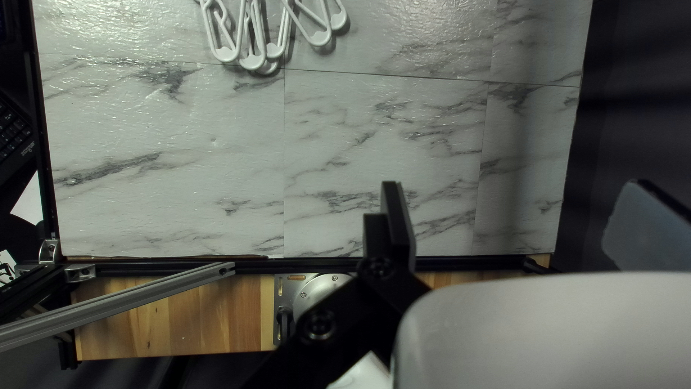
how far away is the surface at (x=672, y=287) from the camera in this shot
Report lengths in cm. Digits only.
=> 7.4
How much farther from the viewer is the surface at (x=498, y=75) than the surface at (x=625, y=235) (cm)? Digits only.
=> 45.4
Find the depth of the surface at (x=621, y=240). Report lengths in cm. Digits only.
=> 14.1
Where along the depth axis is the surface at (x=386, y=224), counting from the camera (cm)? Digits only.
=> 12.1
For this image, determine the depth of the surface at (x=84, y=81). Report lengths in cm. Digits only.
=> 50.3
